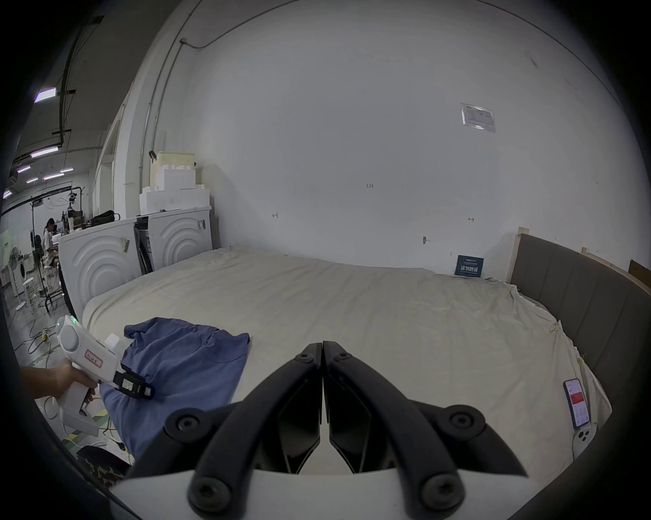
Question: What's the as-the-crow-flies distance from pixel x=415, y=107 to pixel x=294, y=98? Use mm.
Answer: 796 mm.

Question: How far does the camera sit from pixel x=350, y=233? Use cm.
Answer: 114.2 cm.

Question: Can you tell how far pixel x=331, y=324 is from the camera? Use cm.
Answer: 53.7 cm.

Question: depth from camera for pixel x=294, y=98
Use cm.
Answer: 100.5 cm.

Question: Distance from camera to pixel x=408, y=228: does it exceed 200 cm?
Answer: No.

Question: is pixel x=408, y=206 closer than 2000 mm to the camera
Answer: Yes.

